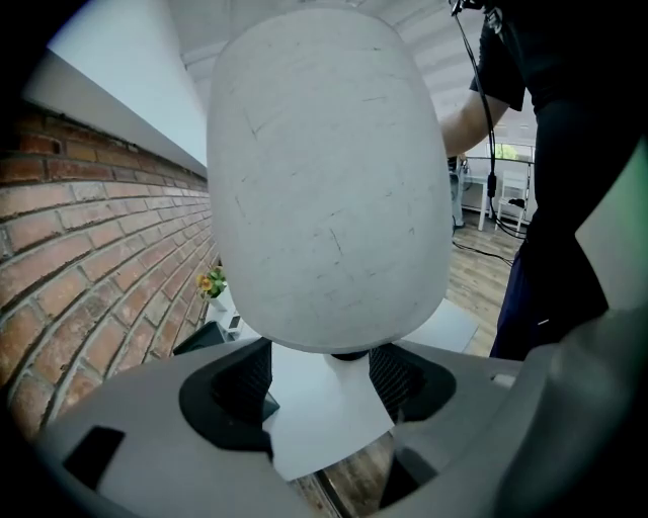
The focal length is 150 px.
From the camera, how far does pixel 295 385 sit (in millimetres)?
229

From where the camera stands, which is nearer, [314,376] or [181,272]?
[314,376]

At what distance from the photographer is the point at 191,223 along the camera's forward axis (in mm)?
701

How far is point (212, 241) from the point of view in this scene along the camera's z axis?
0.918 meters

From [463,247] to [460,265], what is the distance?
1.441 ft

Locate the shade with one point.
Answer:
(329,183)

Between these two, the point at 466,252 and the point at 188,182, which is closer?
the point at 188,182

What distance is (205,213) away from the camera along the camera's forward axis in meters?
0.964

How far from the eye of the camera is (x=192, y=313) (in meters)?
0.431

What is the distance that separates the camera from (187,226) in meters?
0.640

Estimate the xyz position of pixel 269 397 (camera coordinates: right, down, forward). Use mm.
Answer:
(-90, 233, 204)

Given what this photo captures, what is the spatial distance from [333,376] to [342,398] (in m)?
0.040

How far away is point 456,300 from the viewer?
3.400 ft

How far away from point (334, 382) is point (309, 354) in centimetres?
7.7

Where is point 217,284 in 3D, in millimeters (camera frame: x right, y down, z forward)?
(-337, 76, 433)

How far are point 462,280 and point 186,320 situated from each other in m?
1.951

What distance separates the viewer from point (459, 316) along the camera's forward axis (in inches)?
9.57

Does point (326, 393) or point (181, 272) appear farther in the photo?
point (181, 272)
